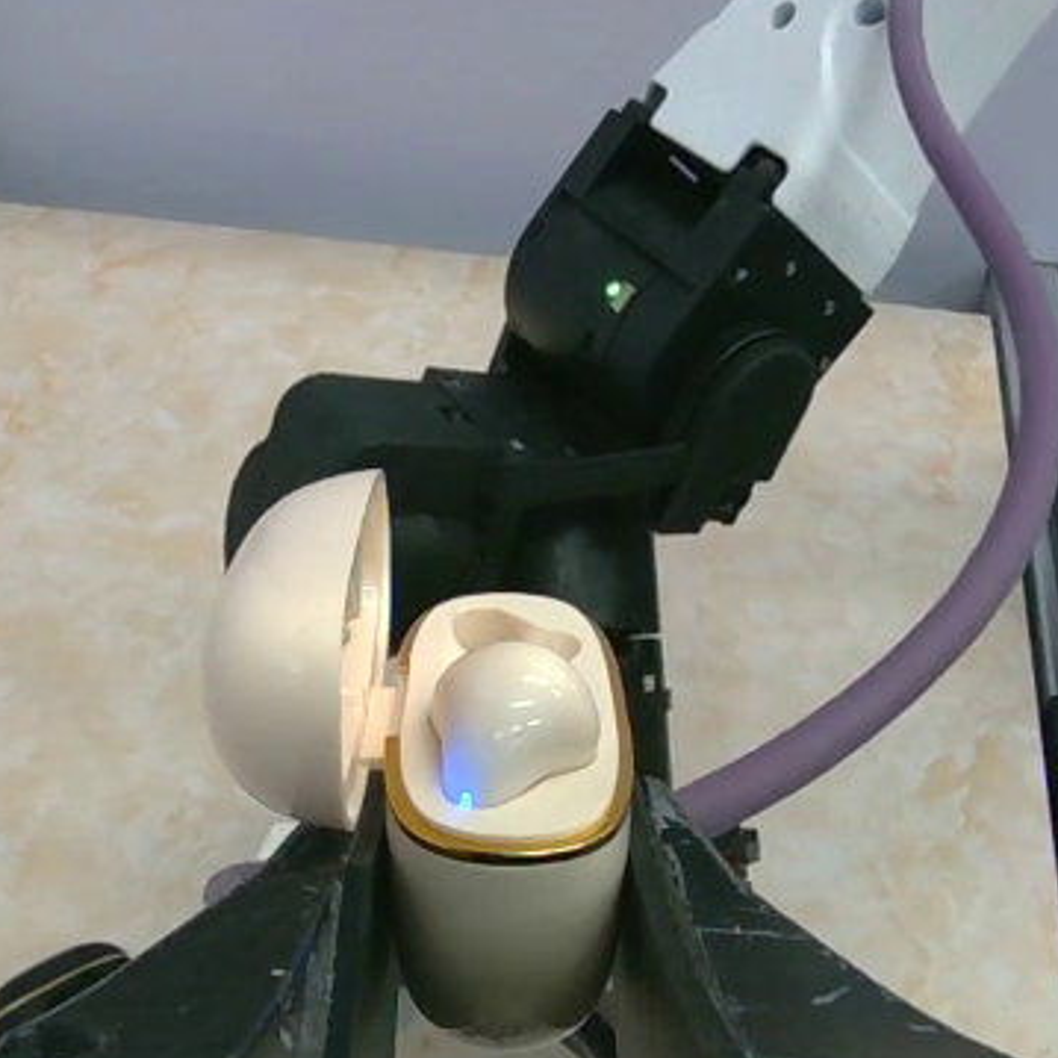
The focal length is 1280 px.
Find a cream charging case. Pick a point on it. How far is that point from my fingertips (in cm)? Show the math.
Where the fingertips would meet: at (501, 811), depth ≈ 14.9 cm
Cream charging case: at (511, 867), depth ≈ 10.5 cm
Forward = object depth - fingertip depth = 10.5 - 14.9 = -4.4 cm
Right of the fingertips ≈ 0.1 cm
Down from the fingertips ≈ -0.1 cm
Distance = √(forward² + right² + down²) = √((-4.4)² + 0.1² + (-0.1)²) = 4.4 cm
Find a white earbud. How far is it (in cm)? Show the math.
Pixel: (511, 705)
Edge pixels: (441, 742), (589, 692)
Size in pixels = √((589 - 441)² + (742 - 692)²) = 156 px
Physical size ≈ 1.4 cm
Depth = focal length · physical size / size in pixels = 1280 · 1.4 / 156 = 11.5 cm
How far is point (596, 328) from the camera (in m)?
0.318
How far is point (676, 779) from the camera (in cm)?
52.0
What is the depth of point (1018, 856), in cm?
49.6
